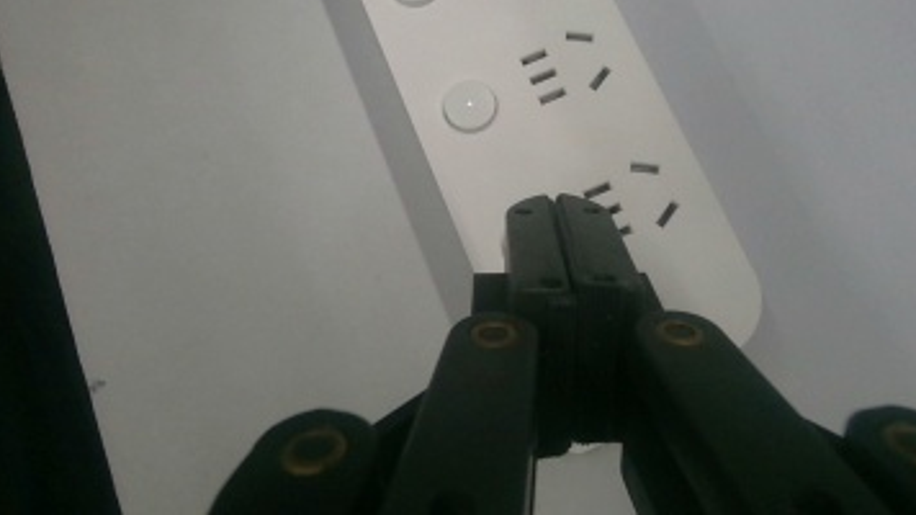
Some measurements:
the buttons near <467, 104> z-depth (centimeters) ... 16
